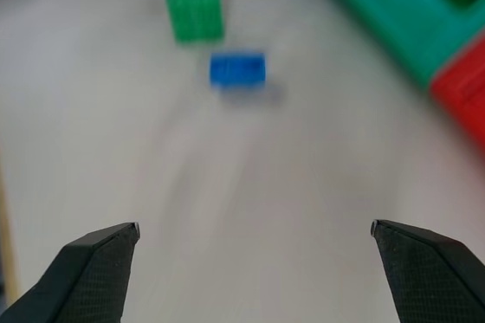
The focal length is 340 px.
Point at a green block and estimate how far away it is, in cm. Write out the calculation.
Position in the image: (197, 16)
Endpoints: (170, 20), (221, 16)
Size in the image = √((221 − 170)² + (20 − 16)²) = 51 px
True size ≈ 3.1 cm
Distance from the camera = focal length × true size ÷ size in the image = 340 × 3.1 ÷ 51 = 20.7 cm
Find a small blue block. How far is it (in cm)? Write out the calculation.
Position in the image: (231, 70)
Endpoints: (210, 70), (265, 70)
Size in the image = 265 − 210 = 55 px
True size ≈ 3.1 cm
Distance from the camera = focal length × true size ÷ size in the image = 340 × 3.1 ÷ 55 = 19.2 cm
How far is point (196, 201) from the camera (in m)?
0.176
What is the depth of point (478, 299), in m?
0.061
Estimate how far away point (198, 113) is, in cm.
19.9
